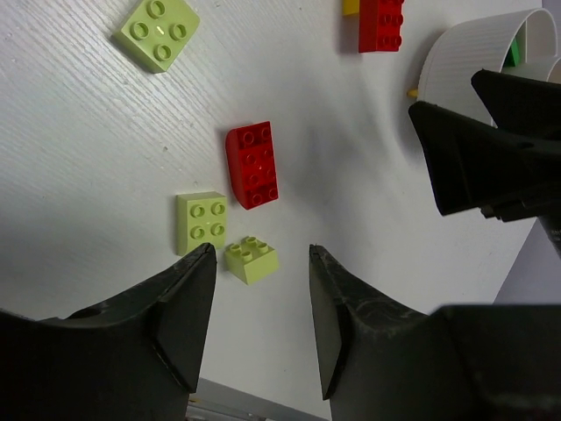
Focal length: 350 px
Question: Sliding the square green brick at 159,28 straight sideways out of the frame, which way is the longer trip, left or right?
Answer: Right

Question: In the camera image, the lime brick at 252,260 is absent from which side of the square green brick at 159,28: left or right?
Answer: Left

